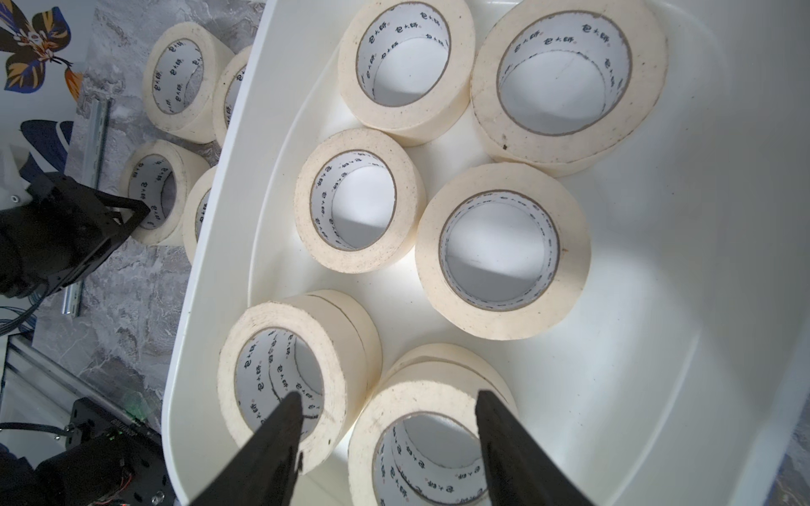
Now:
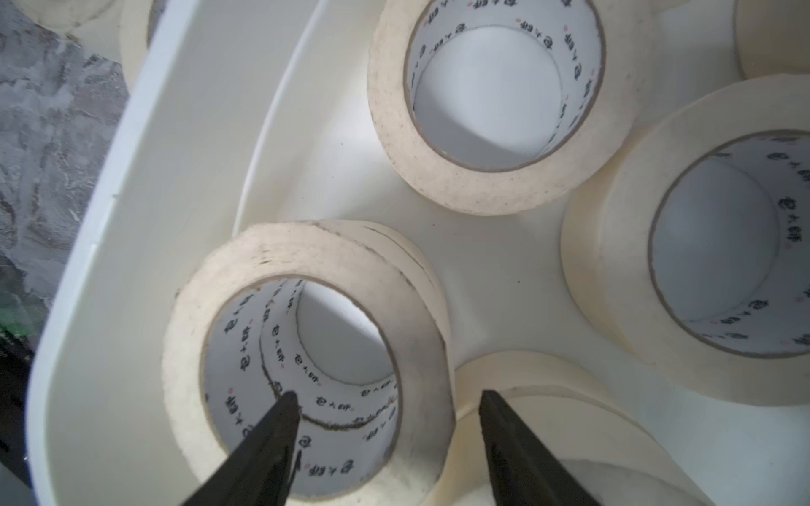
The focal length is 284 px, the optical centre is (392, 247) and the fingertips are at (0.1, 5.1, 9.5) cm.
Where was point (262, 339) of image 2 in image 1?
[270, 373]
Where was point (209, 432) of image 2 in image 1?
[243, 421]
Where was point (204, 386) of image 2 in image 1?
[237, 397]
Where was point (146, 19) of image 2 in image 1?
[194, 227]
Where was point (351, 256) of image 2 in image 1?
[288, 312]
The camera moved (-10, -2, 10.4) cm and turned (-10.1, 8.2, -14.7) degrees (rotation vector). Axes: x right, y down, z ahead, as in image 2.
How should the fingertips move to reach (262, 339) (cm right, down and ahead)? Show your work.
Same point in image 1: (270, 373)
Lens distortion: small
With the camera's turn undone = (270, 373) rotated by (10.1, -8.2, 14.7) degrees = (203, 285)
Parallax in x = 203 − 262 = -59 px
Pixels from centre = 203 − 392 = -189 px
Depth = (focal length × move right − pixels from centre × move ahead) ÷ parallax = (284 × (-10) − (-189) × 10.4) ÷ (-59) = (-2840 − (-1965.6)) ÷ (-59) = -874.4 ÷ (-59) = 14.8 cm
Right of the camera ≈ -6.7 cm
Down from the camera ≈ 4.4 cm
From the fingertips = (right, down, depth) − fingertips = (-6.7, 4.4, 14.8) − (0.1, 5.1, 9.5) = (-6.8, -0.7, 5.3) cm
Is that point where the fingertips would close? no
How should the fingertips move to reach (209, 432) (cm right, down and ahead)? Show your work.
Same point in image 1: (243, 421)
Lens distortion: small, but non-square pixels can throw off triangulation
Depth by eye ≈ 11.7 cm
Right of the camera ≈ -7.5 cm
Down from the camera ≈ 7.1 cm
From the fingertips = (right, down, depth) − fingertips = (-7.5, 7.1, 11.7) − (0.1, 5.1, 9.5) = (-7.6, 2.0, 2.2) cm
Is that point where the fingertips would close? no
